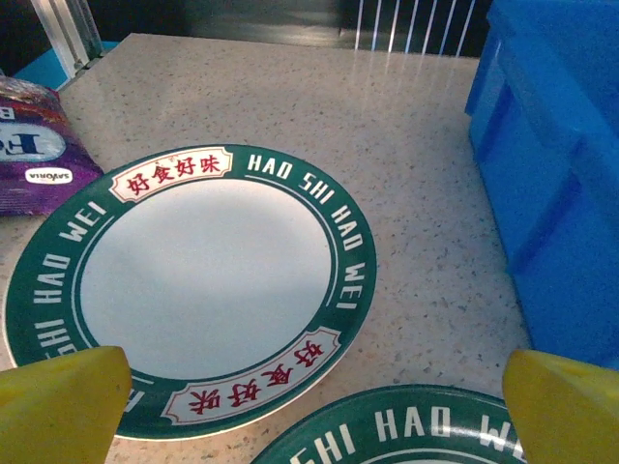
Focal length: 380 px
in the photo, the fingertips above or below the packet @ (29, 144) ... below
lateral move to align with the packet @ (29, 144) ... left by 17.5 cm
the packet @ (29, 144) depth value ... 22.7 cm
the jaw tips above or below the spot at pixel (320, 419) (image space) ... above
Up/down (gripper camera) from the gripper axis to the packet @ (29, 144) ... up
